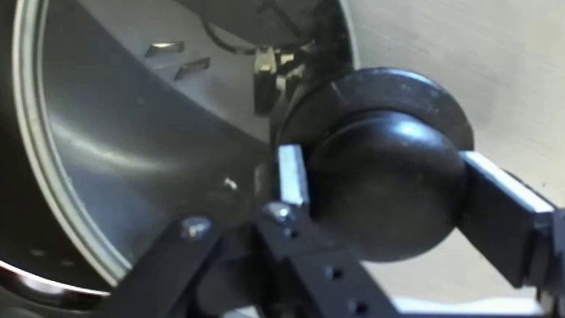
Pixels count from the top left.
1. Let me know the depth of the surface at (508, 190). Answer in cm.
The depth is 14.0 cm.
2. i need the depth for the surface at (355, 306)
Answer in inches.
Roughly 3.6 in from the viewpoint.
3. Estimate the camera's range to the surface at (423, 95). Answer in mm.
The camera is 166 mm from the surface at (423, 95).
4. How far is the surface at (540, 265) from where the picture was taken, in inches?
The camera is 4.3 in from the surface at (540, 265).
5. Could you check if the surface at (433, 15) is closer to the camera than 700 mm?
Yes.
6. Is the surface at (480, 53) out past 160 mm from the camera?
Yes.
